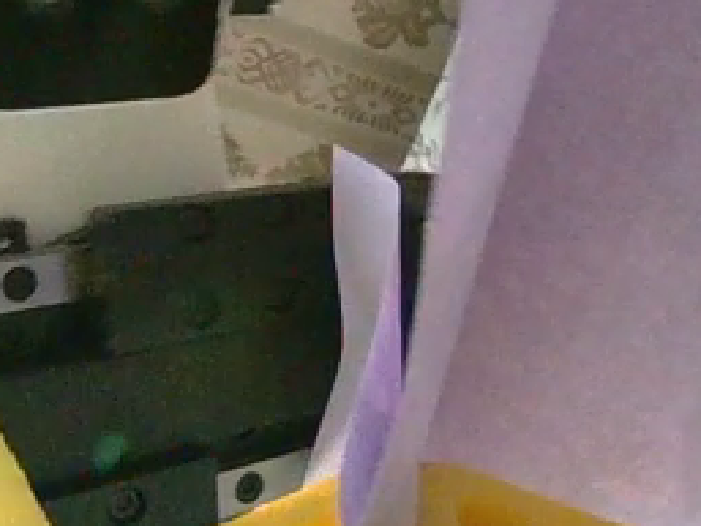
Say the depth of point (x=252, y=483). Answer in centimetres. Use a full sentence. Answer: Seen from the camera, point (x=252, y=483) lies at a depth of 19.8 cm.
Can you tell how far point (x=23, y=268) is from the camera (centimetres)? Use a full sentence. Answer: From the lens, point (x=23, y=268) is about 17.4 cm away.
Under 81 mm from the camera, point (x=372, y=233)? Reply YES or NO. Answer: NO
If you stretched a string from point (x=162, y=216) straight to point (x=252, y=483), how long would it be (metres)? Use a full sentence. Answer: Measured point to point, point (x=162, y=216) and point (x=252, y=483) are 0.053 m apart.
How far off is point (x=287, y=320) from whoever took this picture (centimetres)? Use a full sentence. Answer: The z-distance from the camera to point (x=287, y=320) is 19.5 cm.
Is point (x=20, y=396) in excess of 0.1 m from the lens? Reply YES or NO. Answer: YES
